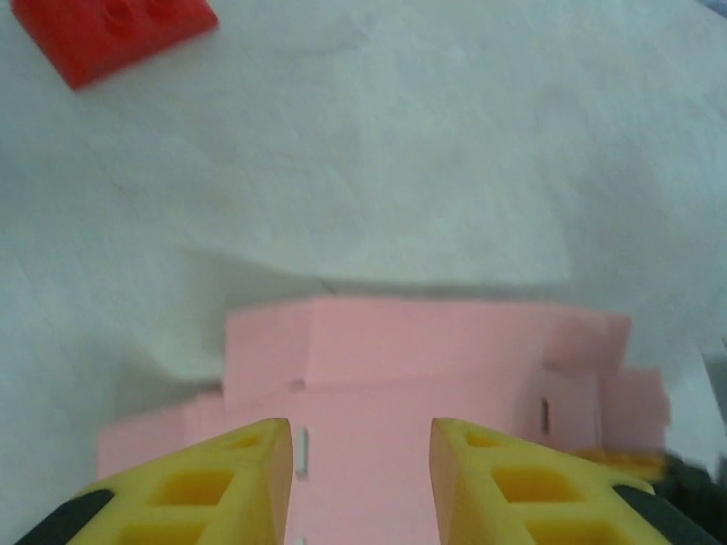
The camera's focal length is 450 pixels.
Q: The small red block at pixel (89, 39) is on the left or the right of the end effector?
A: With the gripper as reference, the small red block at pixel (89, 39) sits to the left.
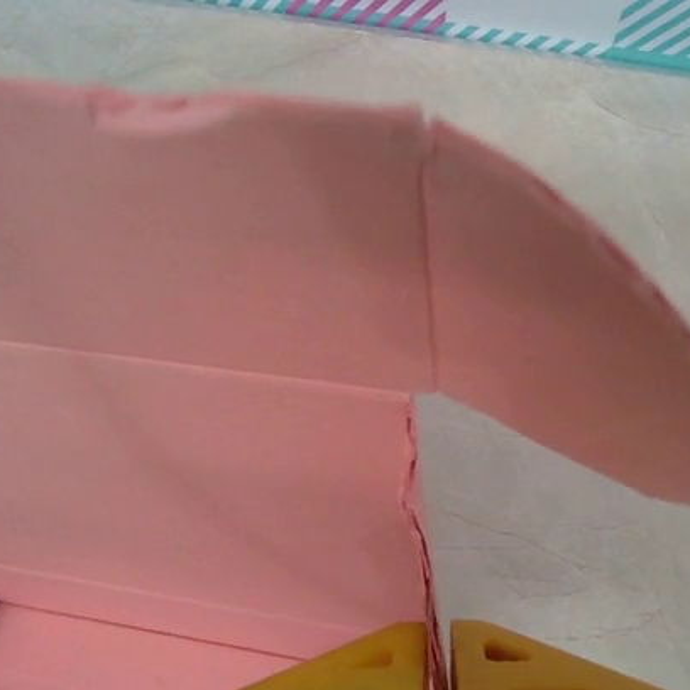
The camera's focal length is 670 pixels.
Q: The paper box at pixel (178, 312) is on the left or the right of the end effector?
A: With the gripper as reference, the paper box at pixel (178, 312) sits to the left.
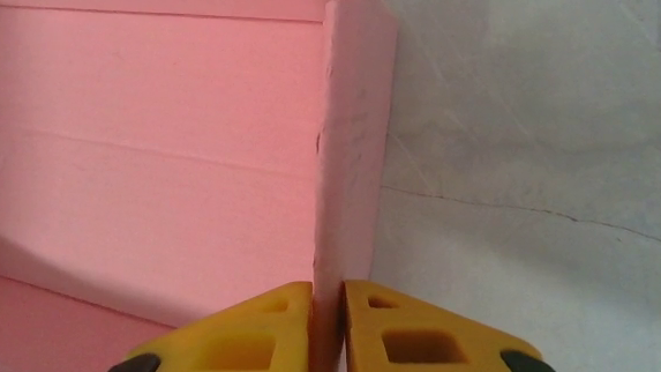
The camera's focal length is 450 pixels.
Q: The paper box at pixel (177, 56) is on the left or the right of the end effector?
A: With the gripper as reference, the paper box at pixel (177, 56) sits to the left.
